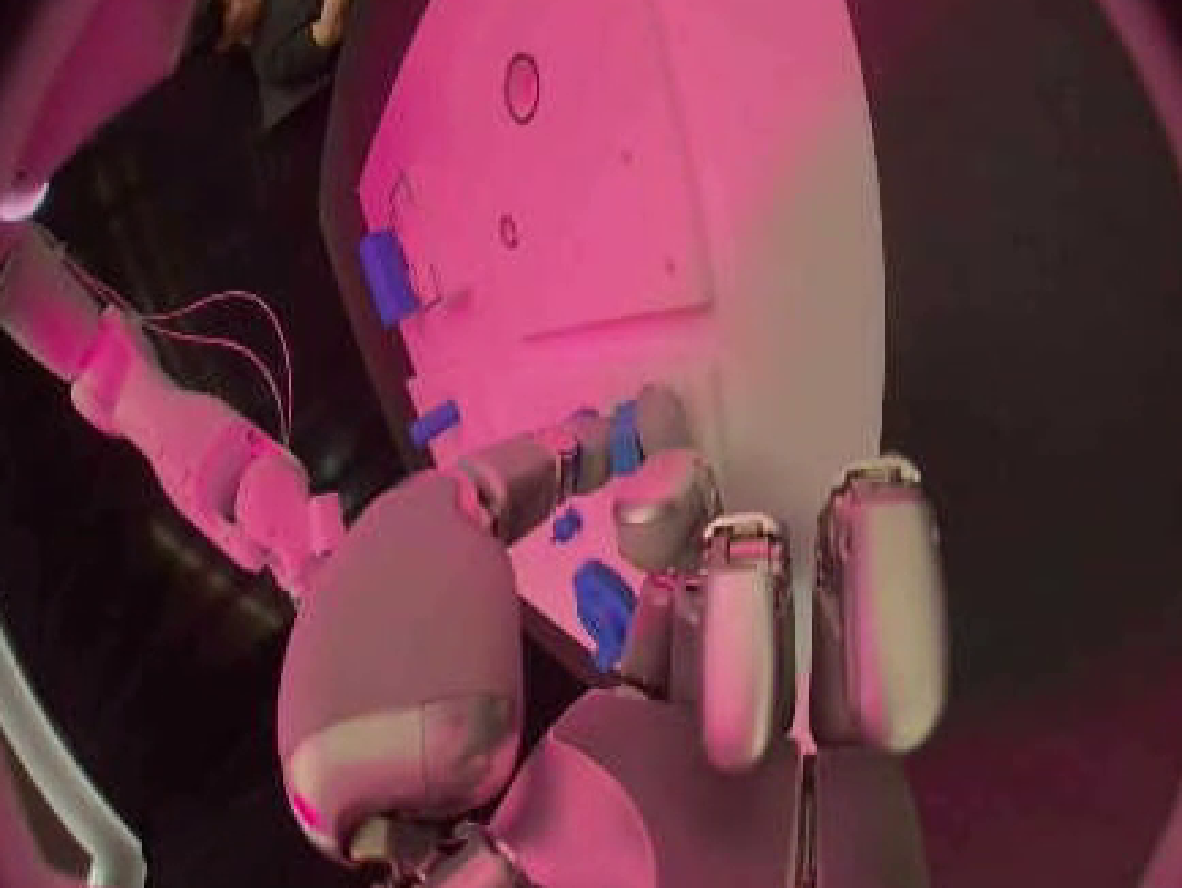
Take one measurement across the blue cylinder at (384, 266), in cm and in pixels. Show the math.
True size ~ 6.4 cm
Edges: (373, 233), (402, 321)
Size in pixels = sqrt((402 - 373)**2 + (321 - 233)**2) = 93 px
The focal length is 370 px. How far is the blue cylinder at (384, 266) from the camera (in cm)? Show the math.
Depth = focal length * true size / size in pixels = 370 * 6.4 / 93 = 25.5 cm
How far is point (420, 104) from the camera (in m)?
0.156
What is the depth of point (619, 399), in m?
0.150
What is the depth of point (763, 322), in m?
0.100
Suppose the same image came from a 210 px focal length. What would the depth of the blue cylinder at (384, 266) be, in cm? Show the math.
Depth = focal length * true size / size in pixels = 210 * 6.4 / 93 = 14.5 cm
